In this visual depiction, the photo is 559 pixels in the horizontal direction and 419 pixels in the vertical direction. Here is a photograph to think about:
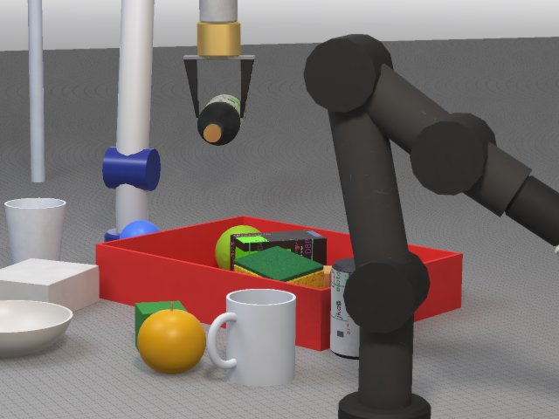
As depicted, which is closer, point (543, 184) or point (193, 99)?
point (543, 184)

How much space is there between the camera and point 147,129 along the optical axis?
231.1 centimetres

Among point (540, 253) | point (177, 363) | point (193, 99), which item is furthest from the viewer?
point (193, 99)

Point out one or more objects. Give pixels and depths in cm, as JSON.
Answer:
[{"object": "bottle", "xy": [221, 119], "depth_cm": 265.0}, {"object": "cup", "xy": [35, 228], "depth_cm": 211.8}]

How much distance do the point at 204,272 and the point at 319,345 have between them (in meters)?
0.200

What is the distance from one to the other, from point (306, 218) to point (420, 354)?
34.96 inches

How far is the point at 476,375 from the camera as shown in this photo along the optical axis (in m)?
1.710

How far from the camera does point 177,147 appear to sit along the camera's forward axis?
3549 mm

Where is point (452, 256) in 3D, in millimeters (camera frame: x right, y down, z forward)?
(231, 62, 1996)

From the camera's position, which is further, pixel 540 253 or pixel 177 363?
pixel 540 253

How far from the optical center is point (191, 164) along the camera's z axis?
3.278 m

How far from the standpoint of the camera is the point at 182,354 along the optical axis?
1670 mm

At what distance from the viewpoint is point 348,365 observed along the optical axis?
1.746 m

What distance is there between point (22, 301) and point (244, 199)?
1.031 m

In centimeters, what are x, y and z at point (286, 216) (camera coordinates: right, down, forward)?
(1.3, 1.2, 268.2)

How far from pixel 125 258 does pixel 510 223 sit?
2.889ft

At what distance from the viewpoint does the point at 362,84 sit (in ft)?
4.620

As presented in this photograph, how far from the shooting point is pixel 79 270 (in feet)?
6.553
